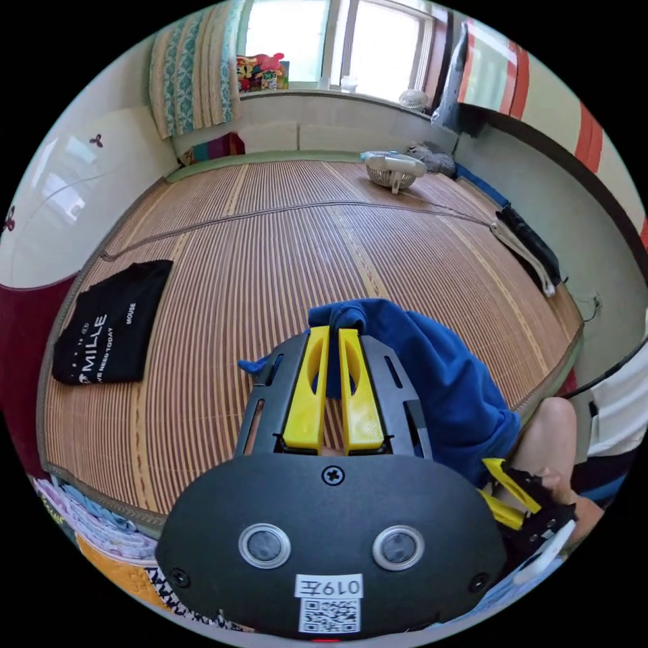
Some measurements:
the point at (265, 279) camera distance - 17.2 in.
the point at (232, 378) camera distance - 12.5 in.
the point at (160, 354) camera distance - 12.7 in.
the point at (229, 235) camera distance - 20.9 in.
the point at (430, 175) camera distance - 47.5 in.
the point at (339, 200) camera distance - 27.0 in.
